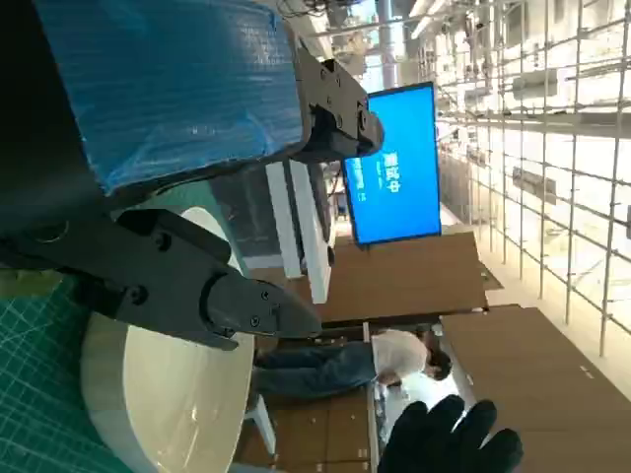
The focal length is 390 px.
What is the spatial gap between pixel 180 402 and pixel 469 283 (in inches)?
96.71

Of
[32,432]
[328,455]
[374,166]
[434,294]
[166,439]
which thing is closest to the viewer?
[32,432]

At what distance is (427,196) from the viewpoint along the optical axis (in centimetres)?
117.7

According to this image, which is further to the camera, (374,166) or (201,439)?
(374,166)

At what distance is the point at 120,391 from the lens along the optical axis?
0.764 feet

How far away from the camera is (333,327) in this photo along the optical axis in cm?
267.6

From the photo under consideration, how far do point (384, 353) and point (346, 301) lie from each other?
24.34 inches

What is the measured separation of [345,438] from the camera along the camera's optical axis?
1859mm

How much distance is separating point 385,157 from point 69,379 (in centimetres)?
100.2

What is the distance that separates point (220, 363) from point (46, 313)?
0.23 metres

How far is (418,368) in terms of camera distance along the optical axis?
2.15 metres

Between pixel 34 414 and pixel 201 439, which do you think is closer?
pixel 34 414

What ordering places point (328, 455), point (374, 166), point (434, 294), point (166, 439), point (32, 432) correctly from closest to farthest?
point (32, 432) → point (166, 439) → point (374, 166) → point (328, 455) → point (434, 294)

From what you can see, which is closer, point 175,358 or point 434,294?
point 175,358

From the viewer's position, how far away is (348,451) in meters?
1.79

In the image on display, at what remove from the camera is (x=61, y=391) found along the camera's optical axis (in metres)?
0.25

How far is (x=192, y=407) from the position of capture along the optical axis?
398mm

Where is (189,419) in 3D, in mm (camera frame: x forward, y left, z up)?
(385, 125, -181)

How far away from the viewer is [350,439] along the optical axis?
1.84 meters

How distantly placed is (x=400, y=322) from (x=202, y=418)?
7.654 ft

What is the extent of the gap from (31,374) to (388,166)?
1034mm

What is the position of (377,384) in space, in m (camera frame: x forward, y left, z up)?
(2.167, -0.354, -0.820)

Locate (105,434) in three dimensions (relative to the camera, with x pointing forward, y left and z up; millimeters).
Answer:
(245, 134, -125)
